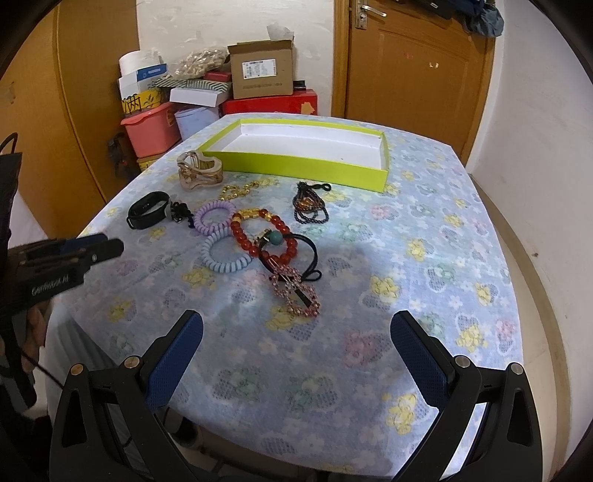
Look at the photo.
Q1. Farther one, the lime-green tray at 304,168 or the blue flowered cloth at 426,260?
A1. lime-green tray

Q2. Is the distance from the camera to pixel 116,127 smaller than the distance from the camera to the pink rhinestone clip at 297,291? True or false?
A2. false

Q3. Where along the depth axis is the pink bin at 152,128, counting from the camera, in mm? Digits only.
A3. 703

